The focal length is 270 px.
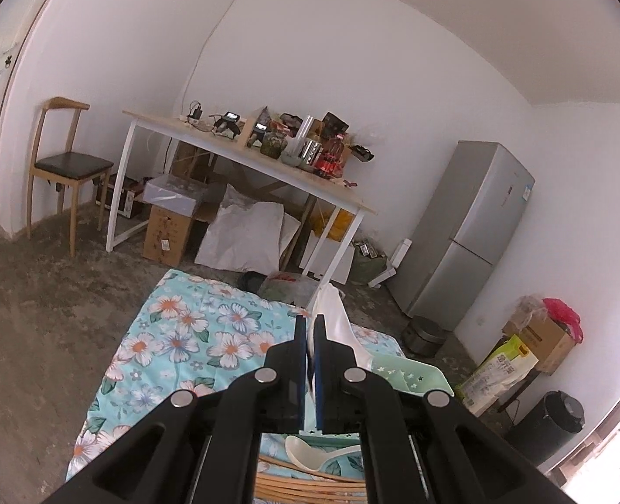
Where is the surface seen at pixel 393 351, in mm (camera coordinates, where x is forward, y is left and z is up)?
(572, -195, -230)

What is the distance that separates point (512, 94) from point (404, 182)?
70.84 inches

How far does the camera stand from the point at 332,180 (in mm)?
1472

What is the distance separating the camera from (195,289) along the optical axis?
47.5 cm

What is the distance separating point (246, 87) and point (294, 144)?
1.099 meters

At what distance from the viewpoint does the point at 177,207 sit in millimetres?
1205

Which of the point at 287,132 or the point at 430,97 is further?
the point at 430,97

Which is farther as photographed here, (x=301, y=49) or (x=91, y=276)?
(x=301, y=49)

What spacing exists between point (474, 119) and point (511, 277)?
1.561 m

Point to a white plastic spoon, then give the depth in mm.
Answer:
(310, 457), 262 mm

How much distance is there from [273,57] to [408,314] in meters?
2.494

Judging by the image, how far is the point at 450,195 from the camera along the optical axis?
204.5 cm

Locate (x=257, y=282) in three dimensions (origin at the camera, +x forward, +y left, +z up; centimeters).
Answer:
(152.0, 30.5, -17.2)

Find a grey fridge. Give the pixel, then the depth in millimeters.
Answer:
(470, 229), 1818 millimeters

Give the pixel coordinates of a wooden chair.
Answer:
(64, 163)

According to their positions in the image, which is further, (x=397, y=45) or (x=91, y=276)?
(x=397, y=45)

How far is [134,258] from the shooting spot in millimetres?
1214

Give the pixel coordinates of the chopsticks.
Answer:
[308, 491]

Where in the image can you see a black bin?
(548, 421)

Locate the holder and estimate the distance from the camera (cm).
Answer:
[413,373], 34.2 cm

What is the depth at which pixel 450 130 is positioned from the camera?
2115 mm

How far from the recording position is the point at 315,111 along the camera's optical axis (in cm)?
204.9

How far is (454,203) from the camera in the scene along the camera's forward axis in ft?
6.460
